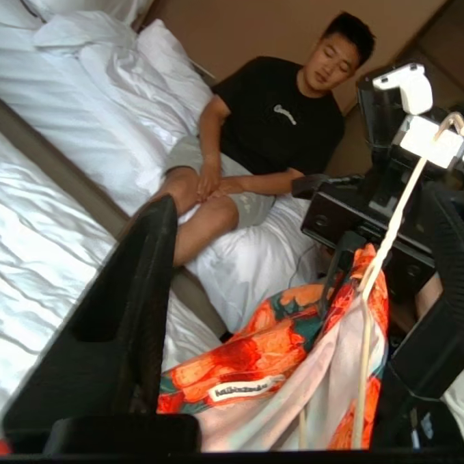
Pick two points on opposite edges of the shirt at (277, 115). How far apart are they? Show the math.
True span ≈ 46.2 cm
Opposite edges: (229, 115), (342, 115)
Span in pixels = 342 − 229 = 113 px
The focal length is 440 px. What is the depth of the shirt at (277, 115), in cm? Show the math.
Distance = focal length × true span / span in pixels = 440 × 46.2 / 113 = 179.9 cm
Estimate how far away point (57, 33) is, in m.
1.514
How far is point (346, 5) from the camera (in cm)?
272.6
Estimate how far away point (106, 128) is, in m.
1.547
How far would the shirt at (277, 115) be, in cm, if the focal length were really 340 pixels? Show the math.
Distance = focal length × true span / span in pixels = 340 × 46.2 / 113 = 139.0 cm
